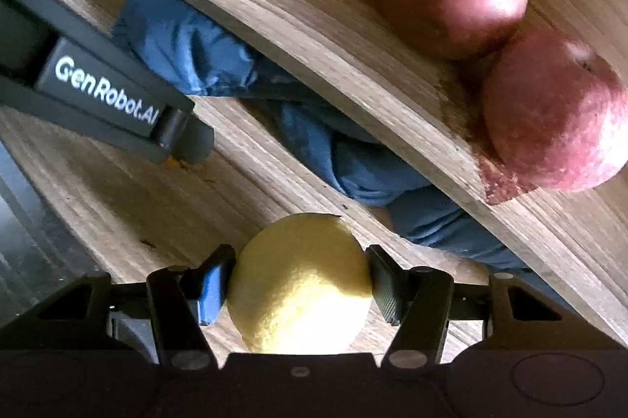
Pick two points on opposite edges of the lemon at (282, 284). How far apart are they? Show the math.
Real size ~ 4.8 cm
Edges: (230, 284), (371, 284)
Size in pixels = 371 - 230 = 141 px
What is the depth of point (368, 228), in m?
0.190
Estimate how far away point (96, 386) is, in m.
0.044
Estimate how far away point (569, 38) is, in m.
0.112
